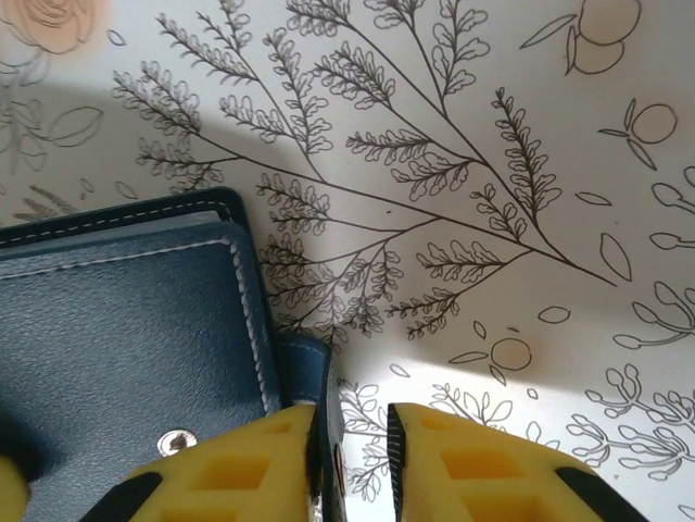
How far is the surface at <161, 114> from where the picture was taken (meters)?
0.102 m
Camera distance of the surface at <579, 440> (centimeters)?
10.2 cm
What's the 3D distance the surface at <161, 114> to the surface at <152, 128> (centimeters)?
0.5 cm
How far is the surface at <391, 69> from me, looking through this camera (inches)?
3.3 in
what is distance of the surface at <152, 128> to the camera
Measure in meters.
0.104 m
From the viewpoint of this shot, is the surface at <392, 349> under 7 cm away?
nope
